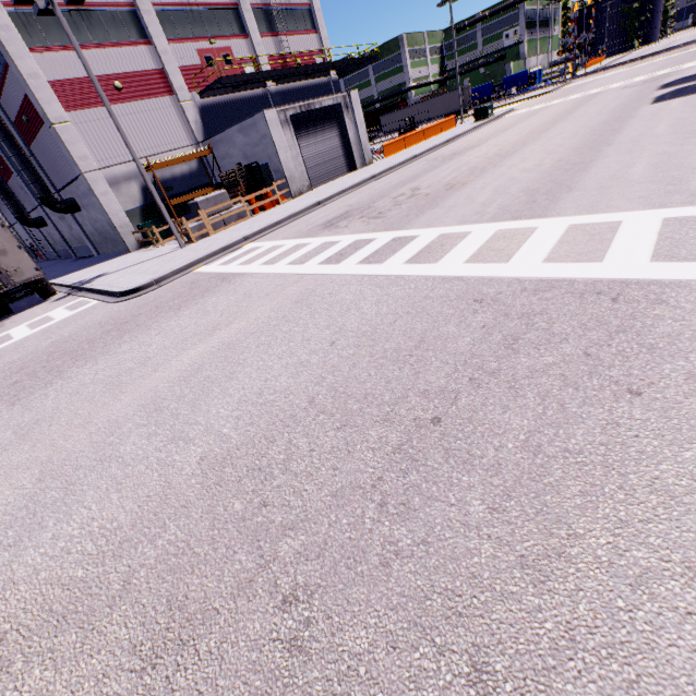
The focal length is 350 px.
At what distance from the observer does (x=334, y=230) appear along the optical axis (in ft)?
41.1

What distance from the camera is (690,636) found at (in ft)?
6.10

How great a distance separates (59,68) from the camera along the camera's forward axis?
762 inches

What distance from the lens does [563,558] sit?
2311 mm

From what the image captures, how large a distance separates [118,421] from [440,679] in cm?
546

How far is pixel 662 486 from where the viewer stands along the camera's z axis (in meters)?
2.50

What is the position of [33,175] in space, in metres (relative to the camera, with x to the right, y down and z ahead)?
(-20.60, -11.31, 22.84)

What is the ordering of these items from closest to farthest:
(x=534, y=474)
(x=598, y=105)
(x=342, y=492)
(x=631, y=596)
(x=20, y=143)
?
1. (x=631, y=596)
2. (x=534, y=474)
3. (x=342, y=492)
4. (x=598, y=105)
5. (x=20, y=143)

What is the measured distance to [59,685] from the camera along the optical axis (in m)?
2.53

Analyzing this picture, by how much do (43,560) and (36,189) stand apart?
29162 mm

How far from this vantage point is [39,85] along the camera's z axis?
18.7m

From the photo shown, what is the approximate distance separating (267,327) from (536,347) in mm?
4733

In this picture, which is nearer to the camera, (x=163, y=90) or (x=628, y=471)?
(x=628, y=471)

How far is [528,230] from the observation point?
287 inches

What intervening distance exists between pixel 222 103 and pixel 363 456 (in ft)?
103

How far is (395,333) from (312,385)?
1521 mm

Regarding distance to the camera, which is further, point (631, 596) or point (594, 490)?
point (594, 490)

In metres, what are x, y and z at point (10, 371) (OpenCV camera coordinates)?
(-9.07, 0.63, 9.37)

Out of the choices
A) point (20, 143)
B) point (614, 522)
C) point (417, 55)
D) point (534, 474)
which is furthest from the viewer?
point (417, 55)

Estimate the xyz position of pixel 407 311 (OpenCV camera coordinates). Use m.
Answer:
(0.99, -0.61, 5.82)

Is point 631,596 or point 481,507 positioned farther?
point 481,507

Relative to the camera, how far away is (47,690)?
2530 mm

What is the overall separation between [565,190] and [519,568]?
9570mm
